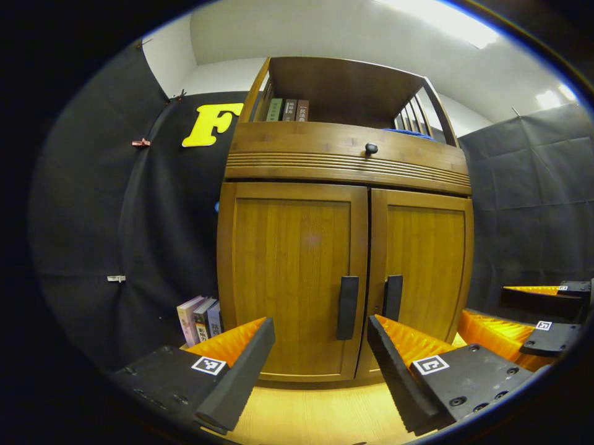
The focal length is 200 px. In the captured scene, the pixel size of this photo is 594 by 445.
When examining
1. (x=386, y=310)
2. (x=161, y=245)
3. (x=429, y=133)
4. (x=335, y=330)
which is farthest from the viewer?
(x=161, y=245)

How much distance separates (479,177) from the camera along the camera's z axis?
0.823 m

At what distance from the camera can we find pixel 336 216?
1.169 ft

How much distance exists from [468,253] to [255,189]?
0.499 meters

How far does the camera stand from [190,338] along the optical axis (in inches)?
17.75

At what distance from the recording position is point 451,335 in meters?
0.317

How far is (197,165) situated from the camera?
80.6 cm

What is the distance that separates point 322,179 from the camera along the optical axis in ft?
1.185

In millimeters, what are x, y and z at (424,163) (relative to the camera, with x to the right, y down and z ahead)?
(277, -152, 355)

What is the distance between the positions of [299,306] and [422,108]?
2.782 ft

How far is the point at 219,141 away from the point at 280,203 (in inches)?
27.55

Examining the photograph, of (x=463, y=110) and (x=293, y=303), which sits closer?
(x=293, y=303)

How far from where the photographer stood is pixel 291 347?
1.118 ft

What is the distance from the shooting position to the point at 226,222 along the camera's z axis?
35.4 cm

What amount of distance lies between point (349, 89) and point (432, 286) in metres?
0.833

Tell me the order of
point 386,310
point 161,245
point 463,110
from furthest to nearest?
point 463,110 → point 161,245 → point 386,310

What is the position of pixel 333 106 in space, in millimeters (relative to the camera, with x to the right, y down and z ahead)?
(148, -604, 750)

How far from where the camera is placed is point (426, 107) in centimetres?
100.7

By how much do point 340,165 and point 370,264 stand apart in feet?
0.741

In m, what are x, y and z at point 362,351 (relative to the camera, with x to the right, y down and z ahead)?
(0.134, 0.324, 0.331)

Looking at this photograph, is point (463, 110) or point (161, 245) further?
point (463, 110)

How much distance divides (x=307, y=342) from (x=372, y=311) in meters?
0.154

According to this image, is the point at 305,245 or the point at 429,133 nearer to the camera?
the point at 305,245
